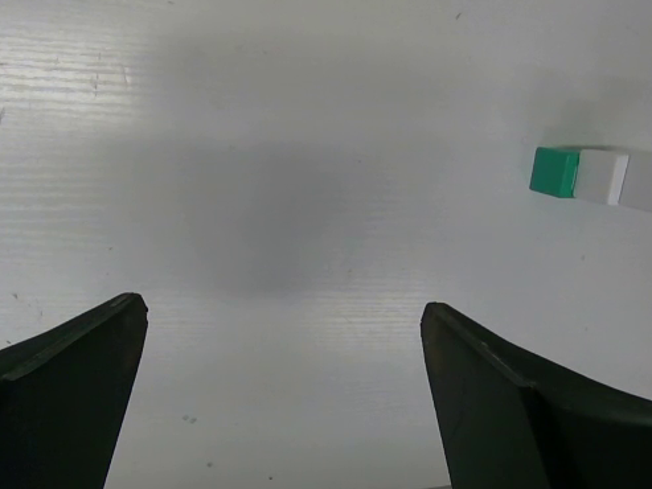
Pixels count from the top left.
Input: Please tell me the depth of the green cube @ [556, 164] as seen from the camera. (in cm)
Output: 33.5 cm
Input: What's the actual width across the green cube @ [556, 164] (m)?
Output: 0.028 m
